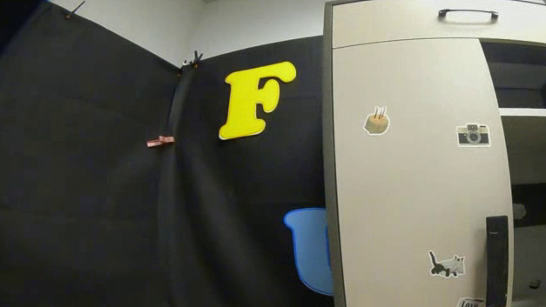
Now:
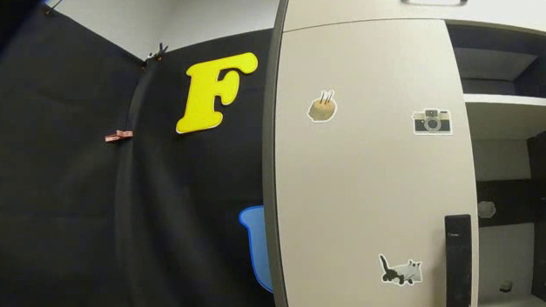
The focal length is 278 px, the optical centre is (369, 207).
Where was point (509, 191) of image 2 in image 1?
[538, 194]
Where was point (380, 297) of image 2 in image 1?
[428, 289]
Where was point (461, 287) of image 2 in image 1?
[500, 278]
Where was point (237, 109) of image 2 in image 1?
[279, 116]
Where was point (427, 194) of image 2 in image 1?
[469, 198]
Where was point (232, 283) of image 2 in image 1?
[275, 282]
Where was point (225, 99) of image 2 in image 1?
[267, 107]
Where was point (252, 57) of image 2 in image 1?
[290, 66]
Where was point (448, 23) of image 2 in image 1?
[483, 41]
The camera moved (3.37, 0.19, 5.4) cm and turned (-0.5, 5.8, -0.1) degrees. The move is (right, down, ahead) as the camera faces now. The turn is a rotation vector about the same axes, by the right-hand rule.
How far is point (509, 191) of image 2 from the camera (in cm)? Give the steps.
Same point in image 1: (538, 194)
Lens distortion: too large to triangulate
Estimated depth ≈ 64.4 cm
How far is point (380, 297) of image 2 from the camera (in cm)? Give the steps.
Same point in image 1: (428, 289)
Lens distortion: too large to triangulate
Estimated depth ≈ 34.6 cm
